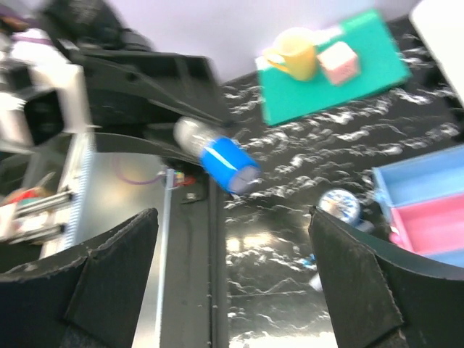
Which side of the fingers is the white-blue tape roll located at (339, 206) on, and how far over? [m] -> right 0.181 meters
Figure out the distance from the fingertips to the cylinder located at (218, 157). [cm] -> approx. 5.2 centimeters
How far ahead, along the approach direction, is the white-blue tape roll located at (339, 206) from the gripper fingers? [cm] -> approx. 19.0 centimeters
